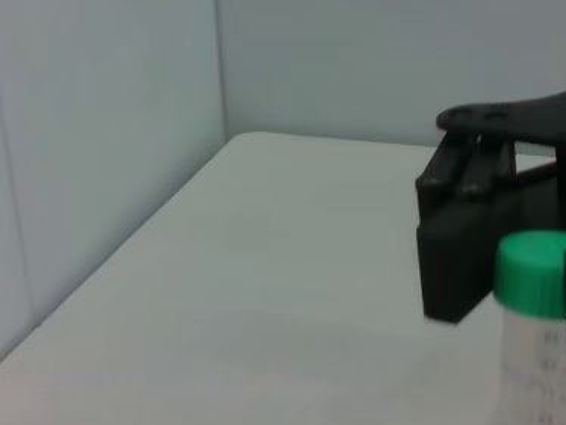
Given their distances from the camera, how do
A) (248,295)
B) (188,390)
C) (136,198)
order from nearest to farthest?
(188,390) < (248,295) < (136,198)

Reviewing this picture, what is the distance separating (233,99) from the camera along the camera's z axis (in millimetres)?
940

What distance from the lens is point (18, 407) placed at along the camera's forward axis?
0.534 metres

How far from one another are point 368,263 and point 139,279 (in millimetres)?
168

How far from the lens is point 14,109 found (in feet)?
1.853

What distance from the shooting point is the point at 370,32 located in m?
0.872

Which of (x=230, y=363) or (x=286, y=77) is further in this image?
(x=286, y=77)

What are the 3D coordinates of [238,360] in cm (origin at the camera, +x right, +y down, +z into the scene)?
(-2.8, 9.2, 57.6)

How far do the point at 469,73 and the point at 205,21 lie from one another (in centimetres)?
25.3

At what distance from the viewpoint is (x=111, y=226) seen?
0.712 metres

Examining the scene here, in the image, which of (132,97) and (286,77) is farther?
(286,77)

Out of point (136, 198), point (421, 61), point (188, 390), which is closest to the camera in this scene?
point (188, 390)

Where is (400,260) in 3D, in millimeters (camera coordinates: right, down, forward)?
(87, 36, 694)

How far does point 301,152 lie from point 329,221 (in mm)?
157

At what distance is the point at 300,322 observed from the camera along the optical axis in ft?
2.019

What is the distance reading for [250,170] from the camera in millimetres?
857

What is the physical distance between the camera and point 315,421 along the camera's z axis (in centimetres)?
52.4

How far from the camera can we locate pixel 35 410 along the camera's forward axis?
531mm

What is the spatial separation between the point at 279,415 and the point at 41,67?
0.268 metres

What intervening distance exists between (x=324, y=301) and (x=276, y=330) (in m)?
0.048

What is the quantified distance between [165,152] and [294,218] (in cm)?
13.3

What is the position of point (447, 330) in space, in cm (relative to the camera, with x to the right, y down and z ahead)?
(10.5, 7.6, 60.7)

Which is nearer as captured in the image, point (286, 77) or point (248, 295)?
point (248, 295)
